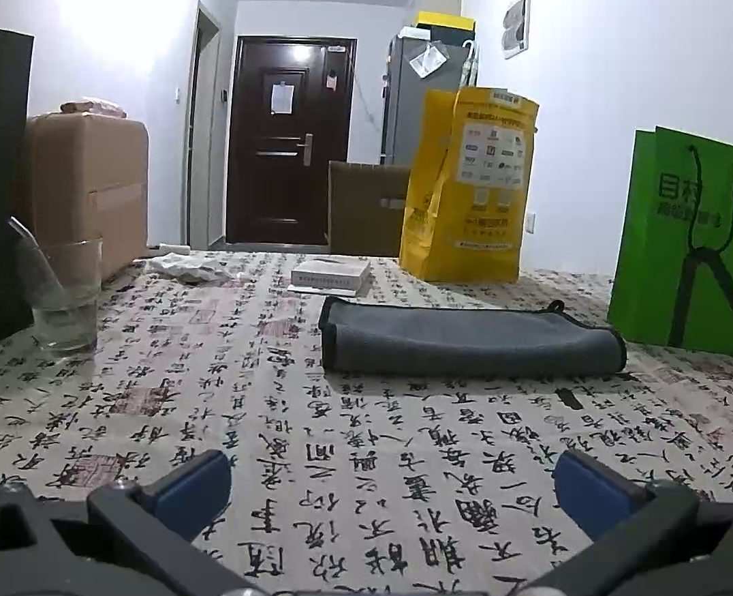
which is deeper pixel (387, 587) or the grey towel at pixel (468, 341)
The grey towel at pixel (468, 341)
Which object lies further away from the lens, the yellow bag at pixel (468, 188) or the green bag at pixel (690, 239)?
The yellow bag
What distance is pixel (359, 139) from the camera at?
4726 millimetres
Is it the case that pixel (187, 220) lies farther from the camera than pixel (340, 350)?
Yes
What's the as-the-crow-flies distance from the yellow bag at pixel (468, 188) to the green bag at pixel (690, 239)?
332 millimetres
